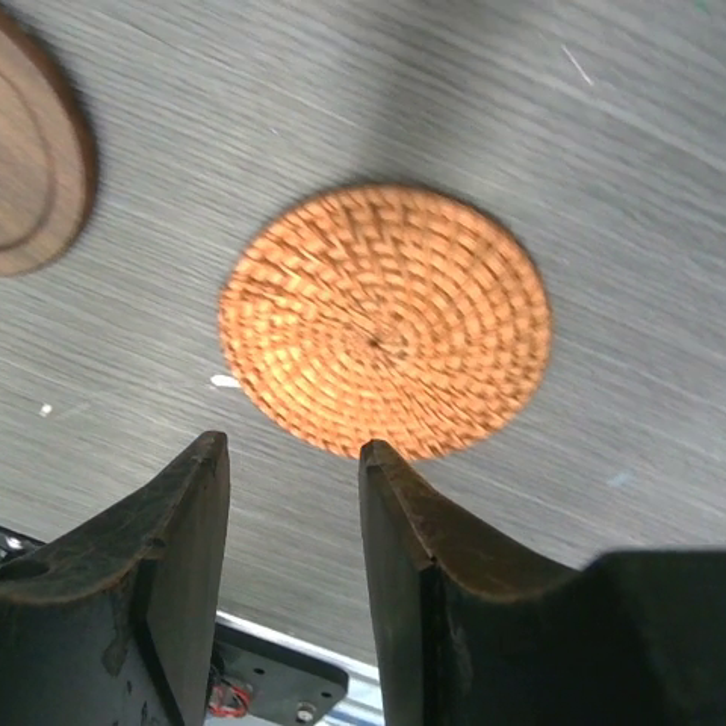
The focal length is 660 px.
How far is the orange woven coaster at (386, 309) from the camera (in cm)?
21.1
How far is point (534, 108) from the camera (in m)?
0.17
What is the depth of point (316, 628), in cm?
34.0
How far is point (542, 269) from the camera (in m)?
0.20
